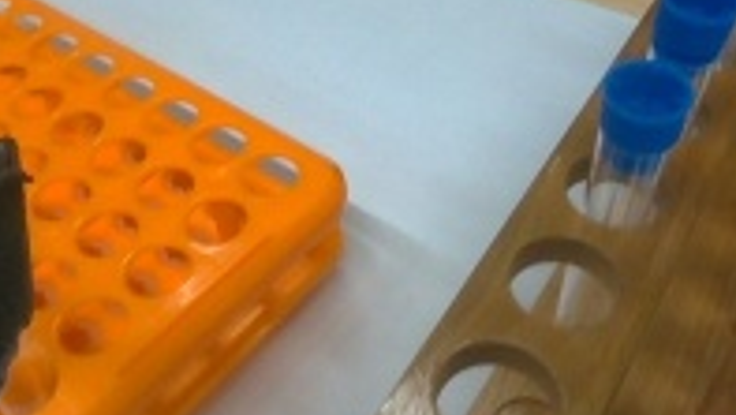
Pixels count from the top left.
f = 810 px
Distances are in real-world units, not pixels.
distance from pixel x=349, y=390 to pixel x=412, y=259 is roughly 5.3 cm
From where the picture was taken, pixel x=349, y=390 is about 24.9 cm away.
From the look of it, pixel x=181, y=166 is 24.7 cm from the camera.
